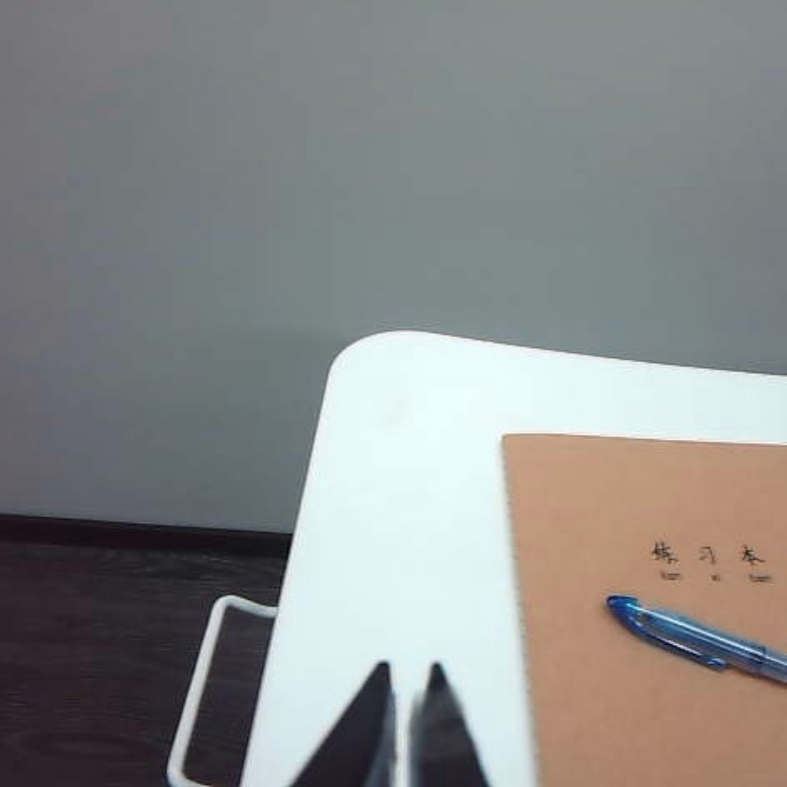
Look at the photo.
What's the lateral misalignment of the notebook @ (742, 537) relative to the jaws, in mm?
135 millimeters to the right.
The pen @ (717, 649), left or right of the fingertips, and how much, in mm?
106 millimeters to the right.
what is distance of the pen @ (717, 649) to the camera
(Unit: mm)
Around 314 millimeters.
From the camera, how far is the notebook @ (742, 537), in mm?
Around 372 millimeters.
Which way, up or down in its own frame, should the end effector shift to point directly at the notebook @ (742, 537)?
Down.
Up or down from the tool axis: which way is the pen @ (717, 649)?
Down.
